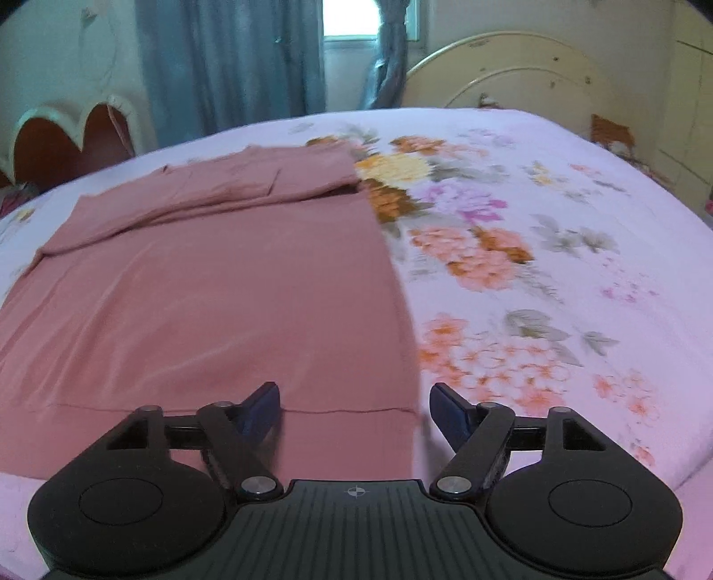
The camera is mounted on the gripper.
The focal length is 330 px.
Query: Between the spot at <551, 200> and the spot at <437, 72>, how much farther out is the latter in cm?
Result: About 89.0 centimetres.
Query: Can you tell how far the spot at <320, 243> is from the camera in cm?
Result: About 31.0 centimetres.
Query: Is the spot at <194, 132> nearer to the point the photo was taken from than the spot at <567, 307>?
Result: No.
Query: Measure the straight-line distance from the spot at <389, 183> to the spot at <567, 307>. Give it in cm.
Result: About 27.4 centimetres.
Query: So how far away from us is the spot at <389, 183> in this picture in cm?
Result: About 41.5 centimetres.
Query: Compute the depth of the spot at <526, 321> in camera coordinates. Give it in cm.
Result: About 23.5 centimetres.
